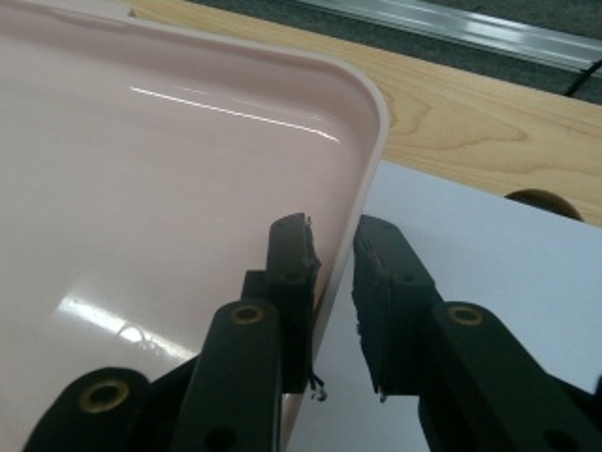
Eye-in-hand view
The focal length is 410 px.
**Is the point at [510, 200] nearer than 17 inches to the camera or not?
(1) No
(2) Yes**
2

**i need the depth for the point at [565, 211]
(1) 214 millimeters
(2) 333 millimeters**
1

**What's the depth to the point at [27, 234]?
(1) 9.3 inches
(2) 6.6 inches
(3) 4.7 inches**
2

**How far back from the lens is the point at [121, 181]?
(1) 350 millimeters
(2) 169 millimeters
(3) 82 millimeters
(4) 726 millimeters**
2

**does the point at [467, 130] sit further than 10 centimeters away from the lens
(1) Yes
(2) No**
1

